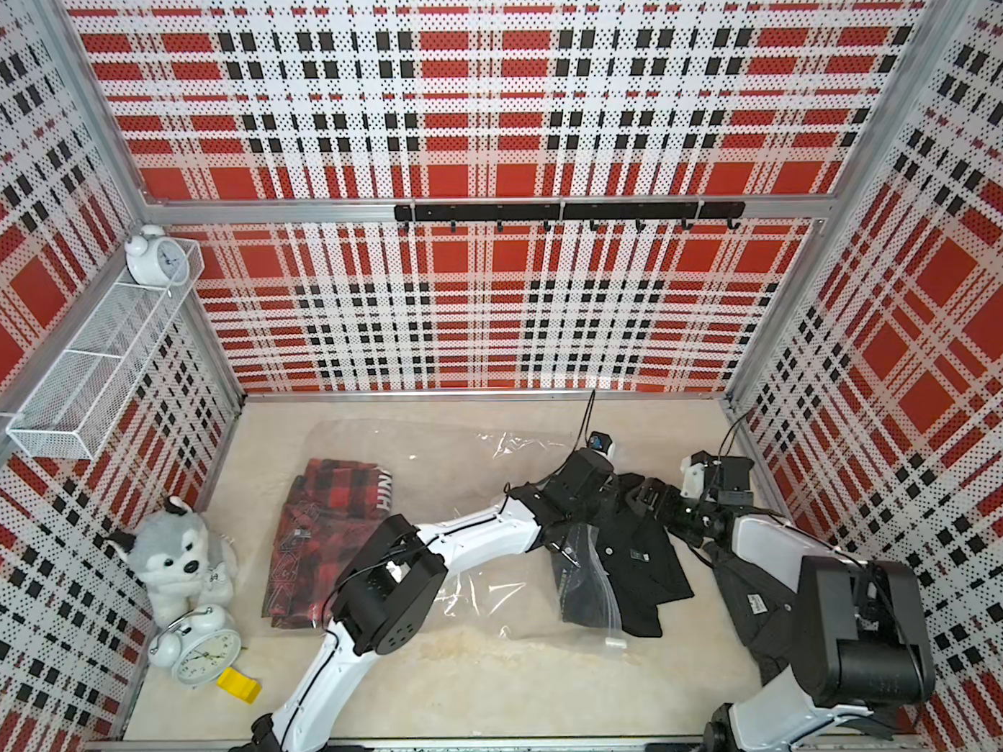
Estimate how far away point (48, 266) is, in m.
0.725
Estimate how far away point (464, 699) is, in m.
0.817
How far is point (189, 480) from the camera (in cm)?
109.3
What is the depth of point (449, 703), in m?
0.815
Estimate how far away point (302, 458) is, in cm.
111.9
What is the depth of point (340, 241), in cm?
98.5
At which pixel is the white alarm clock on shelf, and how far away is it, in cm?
(153, 257), 81.3 cm
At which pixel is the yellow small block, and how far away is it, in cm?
(235, 683), 81.5 cm
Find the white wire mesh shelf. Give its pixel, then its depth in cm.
(71, 414), 69.4 cm
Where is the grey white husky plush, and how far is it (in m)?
(184, 565), 0.782 m
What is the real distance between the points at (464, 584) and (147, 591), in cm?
50.9
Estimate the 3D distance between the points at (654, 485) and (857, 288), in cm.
48.6
